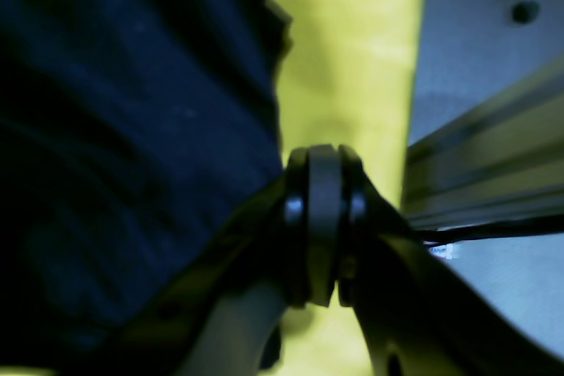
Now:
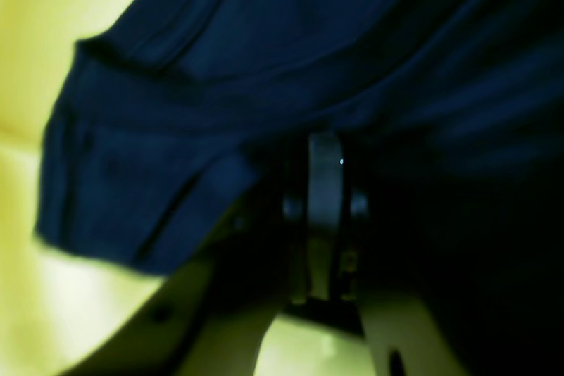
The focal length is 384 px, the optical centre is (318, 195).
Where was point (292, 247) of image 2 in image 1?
on the gripper
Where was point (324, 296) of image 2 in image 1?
on the gripper
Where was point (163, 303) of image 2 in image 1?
on the gripper
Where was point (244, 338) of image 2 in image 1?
on the gripper
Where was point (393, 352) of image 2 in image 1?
on the gripper
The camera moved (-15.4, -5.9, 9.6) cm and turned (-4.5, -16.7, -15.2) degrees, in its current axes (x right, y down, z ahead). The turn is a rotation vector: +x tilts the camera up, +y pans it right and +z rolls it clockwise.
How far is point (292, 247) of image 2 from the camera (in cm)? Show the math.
Same point in image 1: it moves with the camera, so can't triangulate
Depth ≈ 9.8 cm
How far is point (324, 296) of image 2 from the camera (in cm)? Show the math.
Same point in image 1: it moves with the camera, so can't triangulate
Depth ≈ 10.8 cm
